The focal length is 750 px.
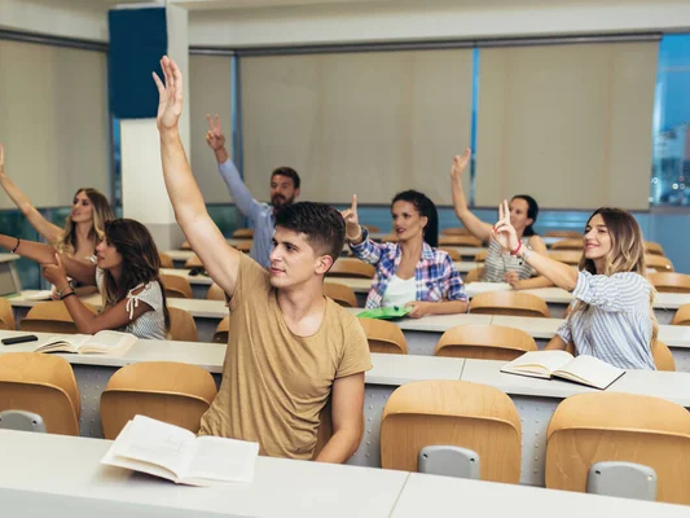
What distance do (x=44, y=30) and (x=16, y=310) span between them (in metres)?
4.28

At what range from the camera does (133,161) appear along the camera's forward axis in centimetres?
798

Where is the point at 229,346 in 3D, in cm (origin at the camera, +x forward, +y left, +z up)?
(251, 39, -29)

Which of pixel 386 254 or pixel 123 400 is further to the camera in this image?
pixel 386 254

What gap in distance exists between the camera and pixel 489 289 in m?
5.27

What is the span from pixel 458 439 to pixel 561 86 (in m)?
7.54

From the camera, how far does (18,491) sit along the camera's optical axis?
5.87 ft

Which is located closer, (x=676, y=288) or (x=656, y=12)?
(x=676, y=288)

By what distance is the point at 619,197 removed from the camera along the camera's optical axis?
9212 millimetres

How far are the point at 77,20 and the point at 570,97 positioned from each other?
5.82 m

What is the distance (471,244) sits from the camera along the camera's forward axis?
28.5 feet

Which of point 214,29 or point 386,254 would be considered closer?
point 386,254

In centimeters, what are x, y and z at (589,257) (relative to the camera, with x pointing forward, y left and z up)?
(347, -112, 1)

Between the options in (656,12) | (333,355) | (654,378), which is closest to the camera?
(333,355)

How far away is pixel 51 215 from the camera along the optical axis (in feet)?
28.2

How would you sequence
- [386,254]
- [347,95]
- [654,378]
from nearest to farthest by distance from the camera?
[654,378]
[386,254]
[347,95]

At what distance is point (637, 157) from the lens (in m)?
9.11

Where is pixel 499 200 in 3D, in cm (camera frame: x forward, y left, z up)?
(958, -195, 75)

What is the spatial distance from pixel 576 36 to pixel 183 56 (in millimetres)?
4596

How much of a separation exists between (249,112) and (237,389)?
26.4 feet

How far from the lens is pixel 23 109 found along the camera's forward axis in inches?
320

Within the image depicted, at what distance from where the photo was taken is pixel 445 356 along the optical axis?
3600 millimetres

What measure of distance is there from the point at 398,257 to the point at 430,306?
0.37 meters
